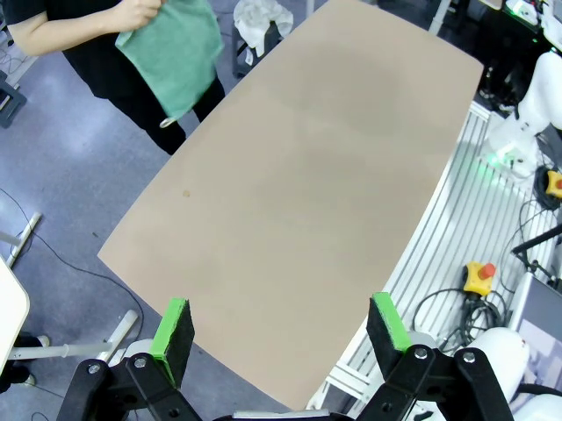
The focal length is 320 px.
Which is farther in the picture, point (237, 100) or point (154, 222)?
point (237, 100)

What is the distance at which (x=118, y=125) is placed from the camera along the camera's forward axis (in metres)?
1.89

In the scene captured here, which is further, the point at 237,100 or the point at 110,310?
the point at 110,310

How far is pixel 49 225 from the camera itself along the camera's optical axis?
5.551 feet

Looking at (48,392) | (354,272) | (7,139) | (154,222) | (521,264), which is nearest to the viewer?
(354,272)

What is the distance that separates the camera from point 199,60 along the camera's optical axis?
839 mm

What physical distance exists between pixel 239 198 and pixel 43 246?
5.602 feet

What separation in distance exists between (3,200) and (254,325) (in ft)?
7.73

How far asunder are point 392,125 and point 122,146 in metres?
1.69

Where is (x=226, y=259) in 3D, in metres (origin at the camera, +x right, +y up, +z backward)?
(-0.116, -0.093, -0.690)

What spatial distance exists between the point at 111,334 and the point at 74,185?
3.235ft

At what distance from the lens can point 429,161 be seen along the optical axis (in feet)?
2.46

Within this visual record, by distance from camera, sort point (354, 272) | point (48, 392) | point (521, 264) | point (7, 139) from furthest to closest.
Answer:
1. point (7, 139)
2. point (48, 392)
3. point (521, 264)
4. point (354, 272)

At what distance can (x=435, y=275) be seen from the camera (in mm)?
797

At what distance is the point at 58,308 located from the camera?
1.53 metres

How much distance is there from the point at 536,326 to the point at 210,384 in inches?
55.84

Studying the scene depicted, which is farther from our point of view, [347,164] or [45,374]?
[45,374]

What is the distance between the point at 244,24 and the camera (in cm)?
152.0

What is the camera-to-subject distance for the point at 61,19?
1.651 ft

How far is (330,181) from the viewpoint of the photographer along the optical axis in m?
0.74

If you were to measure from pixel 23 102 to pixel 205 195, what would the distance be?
268.8 cm

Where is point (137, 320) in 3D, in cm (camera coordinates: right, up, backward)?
(-74.9, -55.0, -151.6)

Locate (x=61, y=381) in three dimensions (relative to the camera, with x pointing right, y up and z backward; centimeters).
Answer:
(-129.8, -98.8, -140.4)
